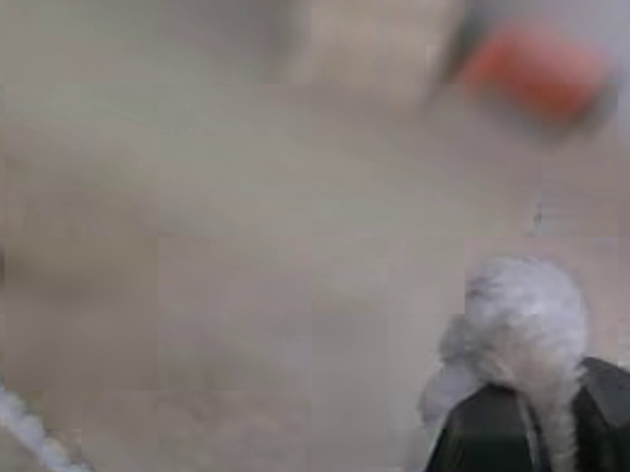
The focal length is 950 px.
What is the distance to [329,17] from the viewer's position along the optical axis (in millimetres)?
511

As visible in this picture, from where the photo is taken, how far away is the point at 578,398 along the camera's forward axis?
0.271 feet

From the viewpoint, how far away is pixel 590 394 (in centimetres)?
8.0

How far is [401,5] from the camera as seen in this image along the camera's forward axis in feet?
1.676

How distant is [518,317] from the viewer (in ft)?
0.302

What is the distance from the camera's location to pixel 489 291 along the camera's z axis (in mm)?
98

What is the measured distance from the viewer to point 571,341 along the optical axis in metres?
0.089

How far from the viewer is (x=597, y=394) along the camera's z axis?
0.261ft
